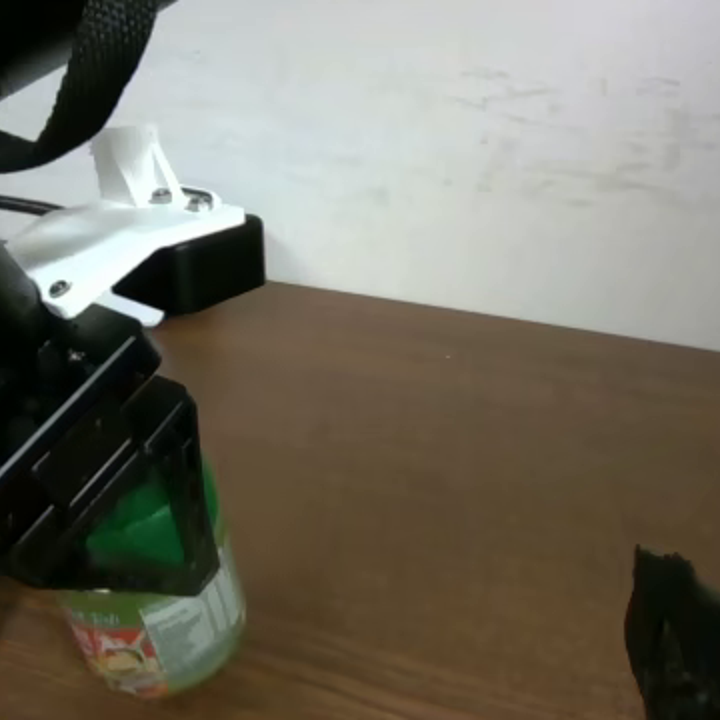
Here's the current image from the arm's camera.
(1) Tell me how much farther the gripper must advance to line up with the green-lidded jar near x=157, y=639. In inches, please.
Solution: 3.6
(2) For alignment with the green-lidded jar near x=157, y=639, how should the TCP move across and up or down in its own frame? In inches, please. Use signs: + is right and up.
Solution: -1.8, -4.3
